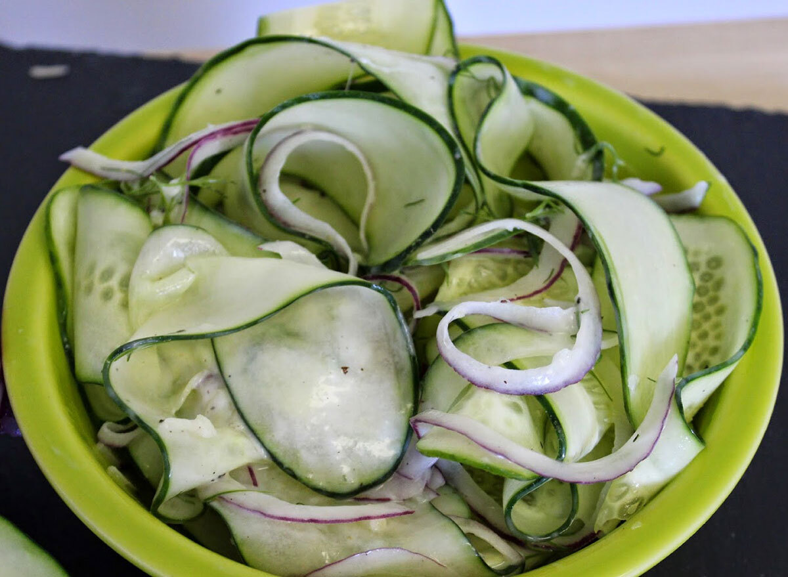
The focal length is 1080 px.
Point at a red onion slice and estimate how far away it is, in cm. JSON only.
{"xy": [564, 468], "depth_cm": 23.6}
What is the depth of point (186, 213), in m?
0.277
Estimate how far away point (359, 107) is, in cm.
27.2
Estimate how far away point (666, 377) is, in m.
0.244
